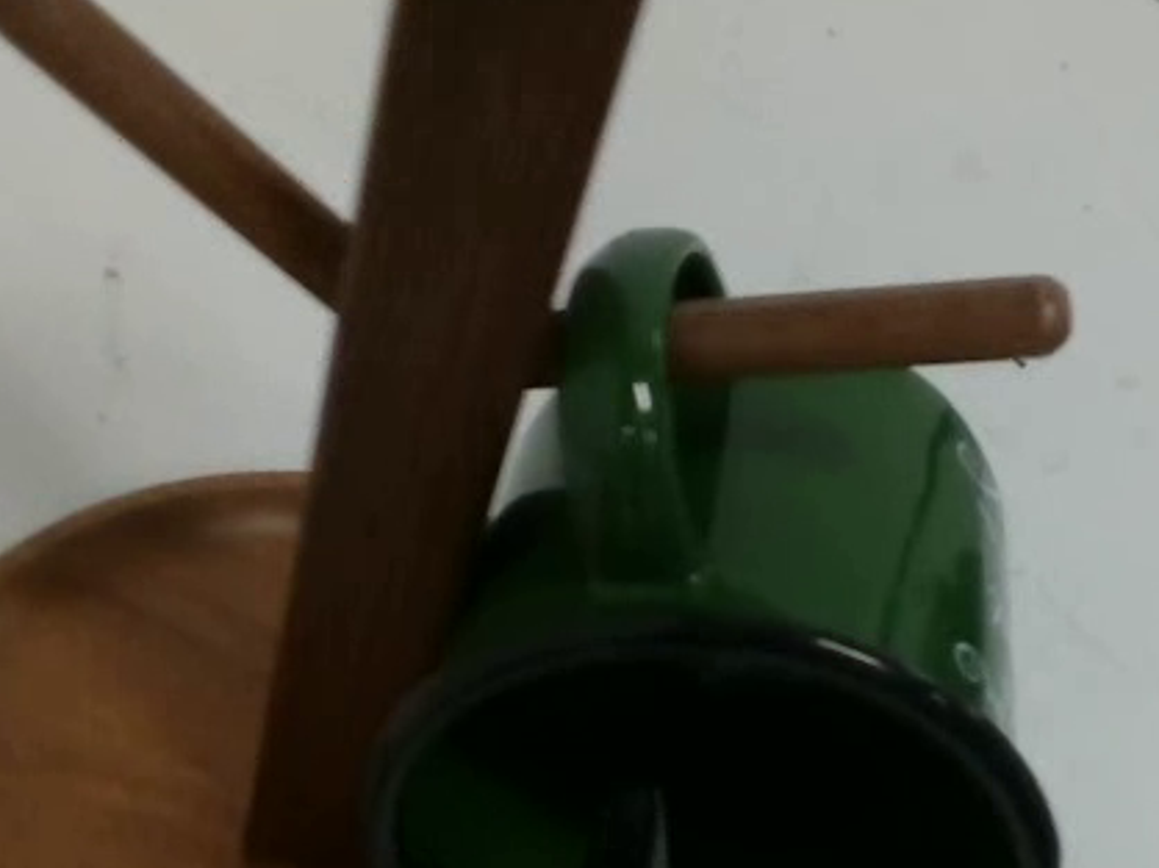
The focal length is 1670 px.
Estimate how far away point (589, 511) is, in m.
0.20
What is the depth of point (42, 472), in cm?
33.1
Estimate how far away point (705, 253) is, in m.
0.21
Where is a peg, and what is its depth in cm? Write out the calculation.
Position in the image: (869, 325)
Edges: (675, 342), (1070, 315)
Size in the image = sqrt((1070 - 675)^2 + (342 - 315)^2) = 396 px
Real size ≈ 4.4 cm
Distance from the camera = focal length * real size / size in the image = 1670 * 4.4 / 396 = 18.6 cm
